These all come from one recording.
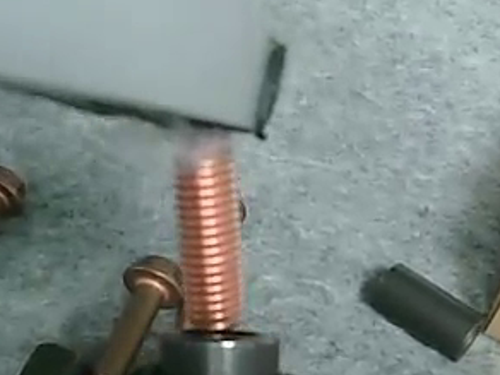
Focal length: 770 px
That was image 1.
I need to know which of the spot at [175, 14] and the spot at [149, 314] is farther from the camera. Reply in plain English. In this photo, of the spot at [175, 14] and the spot at [149, 314], the more distant one is the spot at [149, 314].
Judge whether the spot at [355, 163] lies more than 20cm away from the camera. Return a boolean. true
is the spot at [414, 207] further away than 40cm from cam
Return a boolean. false
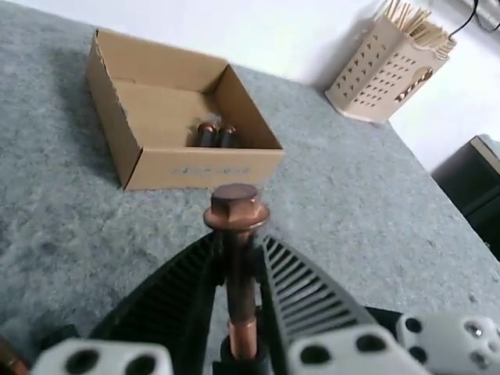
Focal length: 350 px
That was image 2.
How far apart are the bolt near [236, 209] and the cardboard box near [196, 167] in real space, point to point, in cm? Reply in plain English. Measured in 3D, the distance from the bolt near [236, 209] to the cardboard box near [196, 167] is 19.2cm.
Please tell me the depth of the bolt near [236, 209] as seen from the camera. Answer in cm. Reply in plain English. The bolt near [236, 209] lies at roughly 10.9cm from the camera.
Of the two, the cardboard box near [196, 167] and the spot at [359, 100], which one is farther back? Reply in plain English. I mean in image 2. In terms of distance to the camera, between the cardboard box near [196, 167] and the spot at [359, 100] the larger belongs to the spot at [359, 100].
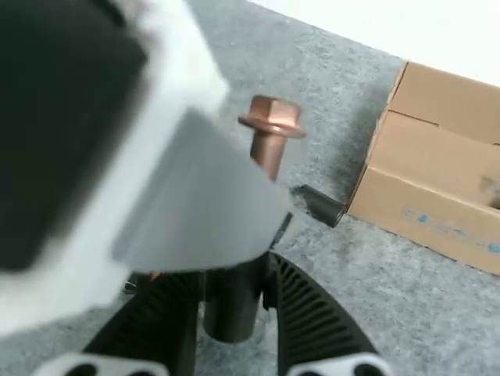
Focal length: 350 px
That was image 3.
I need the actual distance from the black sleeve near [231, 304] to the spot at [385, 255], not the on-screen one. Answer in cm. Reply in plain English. Measured in 3D, the distance from the black sleeve near [231, 304] to the spot at [385, 255] is 15.9cm.
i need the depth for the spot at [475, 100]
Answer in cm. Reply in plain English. The z-distance from the camera to the spot at [475, 100] is 30.9cm.
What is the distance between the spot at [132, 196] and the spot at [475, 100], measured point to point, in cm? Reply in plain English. The spot at [132, 196] and the spot at [475, 100] sit about 33.5cm from each other.
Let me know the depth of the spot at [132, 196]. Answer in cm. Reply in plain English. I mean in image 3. In camera coordinates, the spot at [132, 196] has a depth of 6.0cm.
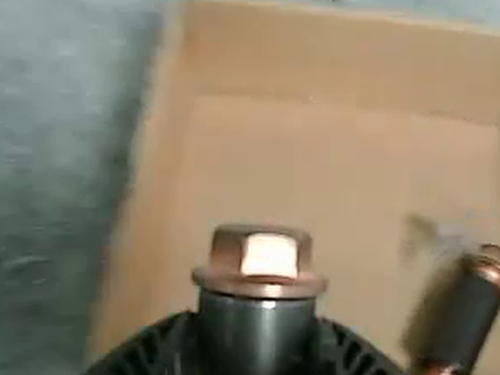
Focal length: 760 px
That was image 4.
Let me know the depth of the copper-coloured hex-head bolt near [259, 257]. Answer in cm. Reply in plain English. The camera sees the copper-coloured hex-head bolt near [259, 257] at a depth of 11.7cm.
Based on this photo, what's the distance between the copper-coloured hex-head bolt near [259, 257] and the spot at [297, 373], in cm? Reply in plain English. In the real scene, the copper-coloured hex-head bolt near [259, 257] and the spot at [297, 373] are separated by 1.9cm, point to point.
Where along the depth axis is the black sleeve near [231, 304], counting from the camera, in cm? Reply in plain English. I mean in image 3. The black sleeve near [231, 304] sits 11.0cm from the camera.
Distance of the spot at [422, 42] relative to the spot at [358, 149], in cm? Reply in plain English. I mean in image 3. The real-world distance between the spot at [358, 149] and the spot at [422, 42] is approximately 18.5cm.
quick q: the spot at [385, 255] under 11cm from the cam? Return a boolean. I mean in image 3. false
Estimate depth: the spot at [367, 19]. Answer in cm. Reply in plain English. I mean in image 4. The spot at [367, 19] appears at a camera distance of 27.3cm.
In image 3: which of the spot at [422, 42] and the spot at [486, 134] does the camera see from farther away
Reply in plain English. Of the two, the spot at [422, 42] and the spot at [486, 134], the farther is the spot at [422, 42].
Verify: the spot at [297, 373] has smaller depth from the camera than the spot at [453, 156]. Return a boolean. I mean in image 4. true
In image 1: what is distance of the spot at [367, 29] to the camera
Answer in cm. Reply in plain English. The spot at [367, 29] lies at roughly 38.7cm from the camera.
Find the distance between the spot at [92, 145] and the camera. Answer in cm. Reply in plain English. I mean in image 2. The distance between the lens and the spot at [92, 145] is 29.8cm.
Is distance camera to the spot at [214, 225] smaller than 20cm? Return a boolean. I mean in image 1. true
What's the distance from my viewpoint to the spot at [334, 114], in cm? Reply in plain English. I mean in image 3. The range from the camera to the spot at [334, 114] is 35.0cm.
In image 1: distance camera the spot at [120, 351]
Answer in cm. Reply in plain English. The distance from the camera to the spot at [120, 351] comes out to 22.7cm.
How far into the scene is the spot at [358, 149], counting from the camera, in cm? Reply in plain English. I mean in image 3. From where the picture was taken, the spot at [358, 149] is about 31.4cm away.
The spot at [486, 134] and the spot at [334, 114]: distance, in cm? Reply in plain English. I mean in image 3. Going straight from the spot at [486, 134] to the spot at [334, 114] covers 13.7cm.
